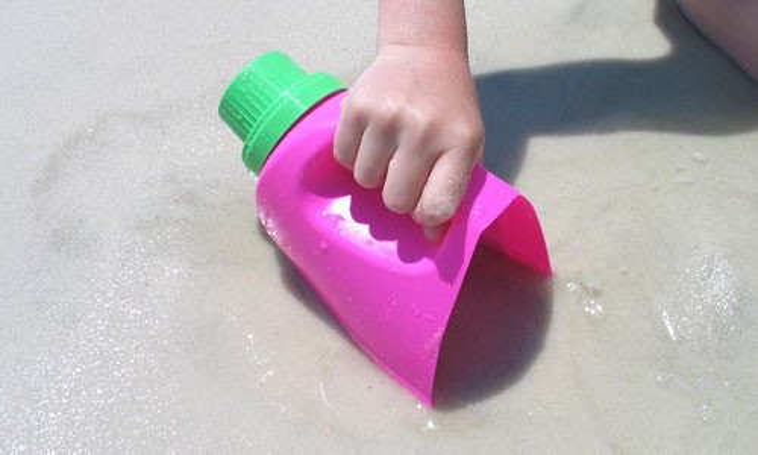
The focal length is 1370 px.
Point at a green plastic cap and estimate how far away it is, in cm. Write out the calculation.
Pixel: (270, 103)
Endpoints: (238, 135), (303, 72)
Apparent span = sqrt((303 - 238)^2 + (135 - 72)^2) = 91 px
Actual span: about 4.8 cm
Distance from the camera = focal length * actual span / apparent span = 1370 * 4.8 / 91 = 72.3 cm
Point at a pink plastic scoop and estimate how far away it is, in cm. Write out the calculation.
Pixel: (366, 232)
Endpoints: (226, 93), (451, 308)
Apparent span = sqrt((451 - 226)^2 + (308 - 93)^2) = 311 px
Actual span: about 16.3 cm
Distance from the camera = focal length * actual span / apparent span = 1370 * 16.3 / 311 = 71.8 cm
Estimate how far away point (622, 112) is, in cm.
85.2
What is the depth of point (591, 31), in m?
0.907
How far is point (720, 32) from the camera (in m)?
0.887
